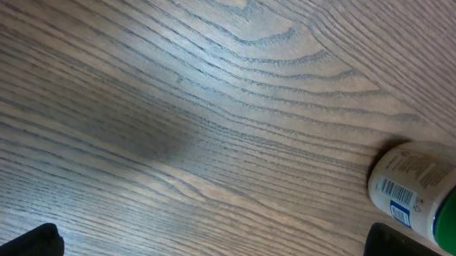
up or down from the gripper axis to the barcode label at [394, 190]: Down.
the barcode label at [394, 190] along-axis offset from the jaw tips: 11 cm.
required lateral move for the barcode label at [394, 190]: Right.
